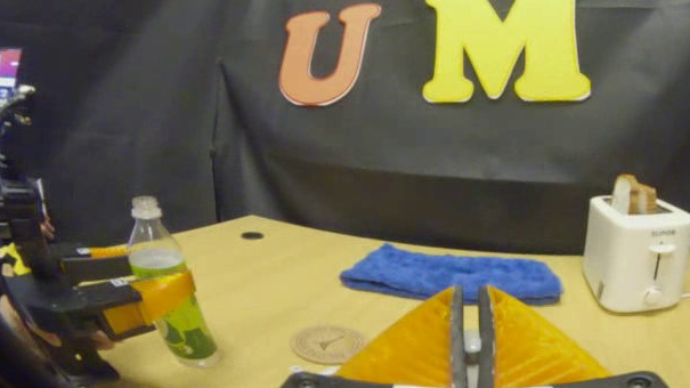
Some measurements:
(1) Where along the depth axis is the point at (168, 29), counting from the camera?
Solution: I'd estimate 99.7 centimetres.
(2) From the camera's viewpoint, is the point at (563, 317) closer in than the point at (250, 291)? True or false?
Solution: True
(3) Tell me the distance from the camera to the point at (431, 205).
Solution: Somewhere near 77.5 centimetres.
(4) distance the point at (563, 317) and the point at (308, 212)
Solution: I get 70.4 centimetres.
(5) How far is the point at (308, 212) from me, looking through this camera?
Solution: That's 99.8 centimetres.
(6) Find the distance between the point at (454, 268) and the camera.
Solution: The camera is 62.2 centimetres from the point at (454, 268).
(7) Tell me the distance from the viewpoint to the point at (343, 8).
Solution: It's 89.2 centimetres away.
